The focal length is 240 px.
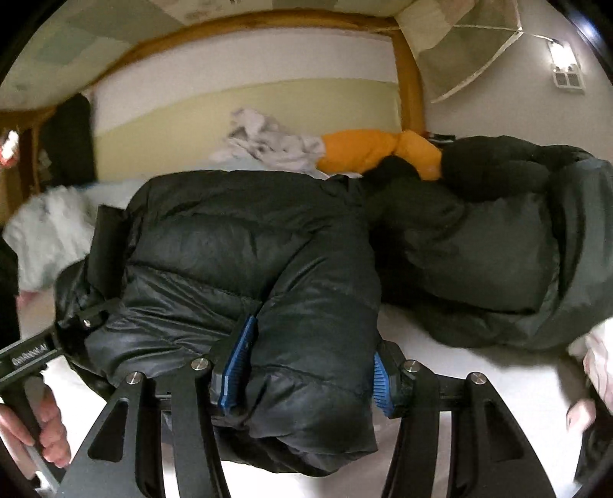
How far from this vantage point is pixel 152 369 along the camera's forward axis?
0.100 m

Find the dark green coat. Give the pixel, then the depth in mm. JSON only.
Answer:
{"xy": [498, 249], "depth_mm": 157}

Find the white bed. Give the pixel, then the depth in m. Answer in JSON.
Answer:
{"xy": [461, 362], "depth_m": 0.215}

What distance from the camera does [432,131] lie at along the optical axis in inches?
29.29

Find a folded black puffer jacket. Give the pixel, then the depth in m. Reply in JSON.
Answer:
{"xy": [238, 261], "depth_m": 0.131}

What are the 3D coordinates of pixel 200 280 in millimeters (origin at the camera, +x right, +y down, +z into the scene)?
(-62, 13, 129)

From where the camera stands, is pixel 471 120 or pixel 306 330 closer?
pixel 306 330

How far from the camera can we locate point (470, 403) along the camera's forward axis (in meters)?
0.054

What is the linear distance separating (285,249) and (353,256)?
0.040 meters

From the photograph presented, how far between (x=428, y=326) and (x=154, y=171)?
3.481ft

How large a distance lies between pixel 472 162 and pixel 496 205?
0.808ft

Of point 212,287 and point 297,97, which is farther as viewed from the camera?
point 297,97

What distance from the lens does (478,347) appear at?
0.736 ft

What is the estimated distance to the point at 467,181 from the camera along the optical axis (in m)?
0.366

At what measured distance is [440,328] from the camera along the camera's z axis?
0.240 meters

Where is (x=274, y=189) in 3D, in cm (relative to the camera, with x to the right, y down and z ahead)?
(-2.2, -4.8, 15.7)

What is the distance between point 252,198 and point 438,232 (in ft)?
0.533

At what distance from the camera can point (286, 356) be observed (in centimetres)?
9.6

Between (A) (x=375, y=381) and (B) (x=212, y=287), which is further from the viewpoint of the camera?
(B) (x=212, y=287)

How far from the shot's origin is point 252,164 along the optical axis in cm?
54.0
